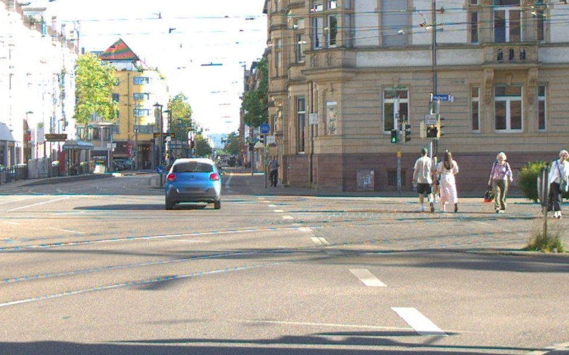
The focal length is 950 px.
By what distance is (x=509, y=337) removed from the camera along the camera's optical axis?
28.5 feet

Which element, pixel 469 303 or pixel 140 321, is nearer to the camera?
pixel 140 321

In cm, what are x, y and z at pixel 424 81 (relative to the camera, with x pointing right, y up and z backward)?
(646, 425, -4447)

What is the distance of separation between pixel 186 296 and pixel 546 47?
36.2 metres

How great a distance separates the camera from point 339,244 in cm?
1725

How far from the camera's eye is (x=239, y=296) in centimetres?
1069

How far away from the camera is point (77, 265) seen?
13774 mm

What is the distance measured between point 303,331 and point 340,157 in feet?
118

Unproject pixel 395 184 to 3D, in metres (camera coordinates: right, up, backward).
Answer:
(5.15, -0.29, -44.75)

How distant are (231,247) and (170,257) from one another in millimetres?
1925

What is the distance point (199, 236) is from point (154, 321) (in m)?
10.3

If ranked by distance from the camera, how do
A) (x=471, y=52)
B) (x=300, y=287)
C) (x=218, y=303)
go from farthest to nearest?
1. (x=471, y=52)
2. (x=300, y=287)
3. (x=218, y=303)

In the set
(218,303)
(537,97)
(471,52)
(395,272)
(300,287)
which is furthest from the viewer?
(537,97)

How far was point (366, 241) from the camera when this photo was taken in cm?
1778

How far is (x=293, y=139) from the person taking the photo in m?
51.8

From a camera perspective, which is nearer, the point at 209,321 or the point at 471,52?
the point at 209,321

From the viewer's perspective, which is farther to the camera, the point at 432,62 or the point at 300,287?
the point at 432,62

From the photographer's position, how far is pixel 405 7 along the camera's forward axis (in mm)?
44622

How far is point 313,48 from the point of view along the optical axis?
45.4 m

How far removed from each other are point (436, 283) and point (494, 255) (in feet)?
11.0

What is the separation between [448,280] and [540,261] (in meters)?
2.82

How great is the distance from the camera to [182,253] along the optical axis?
1543 cm

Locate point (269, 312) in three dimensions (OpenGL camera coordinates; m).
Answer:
(-0.16, -1.30, -9.75)
